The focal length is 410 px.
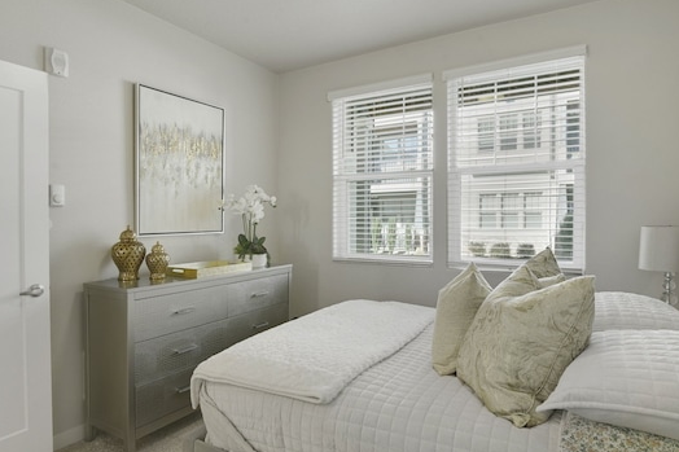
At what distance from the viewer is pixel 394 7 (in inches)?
112

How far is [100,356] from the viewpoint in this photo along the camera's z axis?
2.42 m

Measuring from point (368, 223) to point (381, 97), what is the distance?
3.67ft

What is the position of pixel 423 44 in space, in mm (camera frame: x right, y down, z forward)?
(687, -1489, 3397)

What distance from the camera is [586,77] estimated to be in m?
2.83

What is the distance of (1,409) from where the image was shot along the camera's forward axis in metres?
2.04

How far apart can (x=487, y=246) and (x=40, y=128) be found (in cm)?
299

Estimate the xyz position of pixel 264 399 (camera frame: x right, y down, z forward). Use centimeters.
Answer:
(-29, 67, 159)

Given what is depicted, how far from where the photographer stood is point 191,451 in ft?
5.90

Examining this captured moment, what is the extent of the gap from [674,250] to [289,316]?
2815 millimetres

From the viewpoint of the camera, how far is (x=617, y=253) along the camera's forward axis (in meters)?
2.75

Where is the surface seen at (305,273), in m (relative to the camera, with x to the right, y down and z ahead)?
(-0.33, 0.46, 3.99)

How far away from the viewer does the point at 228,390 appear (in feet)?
5.55

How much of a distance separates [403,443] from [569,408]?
497 millimetres

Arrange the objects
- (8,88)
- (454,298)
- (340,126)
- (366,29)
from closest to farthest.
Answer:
(454,298) → (8,88) → (366,29) → (340,126)

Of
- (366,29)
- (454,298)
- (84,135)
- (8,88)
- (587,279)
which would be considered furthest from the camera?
(366,29)

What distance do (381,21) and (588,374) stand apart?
272 centimetres

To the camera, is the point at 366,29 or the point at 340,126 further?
the point at 340,126

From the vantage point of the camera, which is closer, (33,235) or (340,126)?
(33,235)

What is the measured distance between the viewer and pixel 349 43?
3.43 meters

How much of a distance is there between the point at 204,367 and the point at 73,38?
83.8 inches

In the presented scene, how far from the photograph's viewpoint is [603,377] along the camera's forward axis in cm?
114
